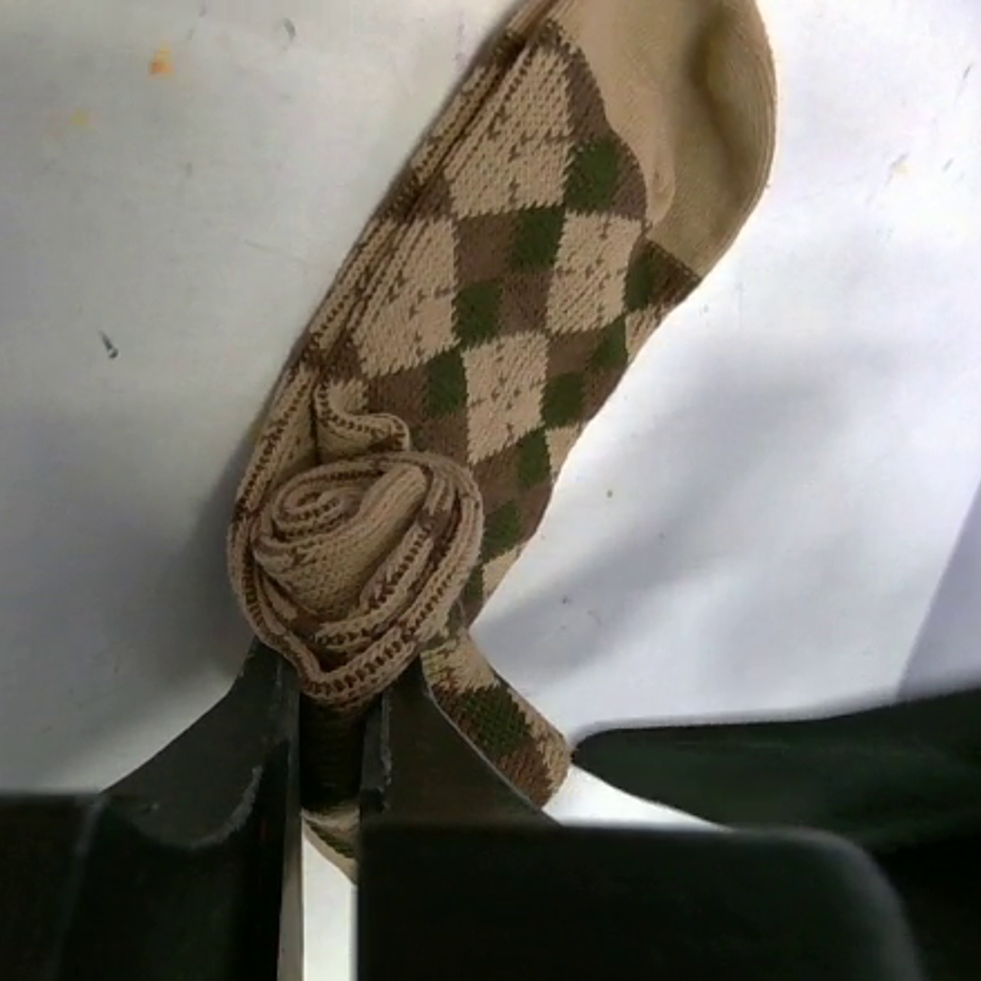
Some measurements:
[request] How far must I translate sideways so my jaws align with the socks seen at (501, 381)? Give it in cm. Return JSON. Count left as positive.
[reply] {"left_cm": -2.8}
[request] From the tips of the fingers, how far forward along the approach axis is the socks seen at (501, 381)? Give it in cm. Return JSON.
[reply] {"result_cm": 5.4}
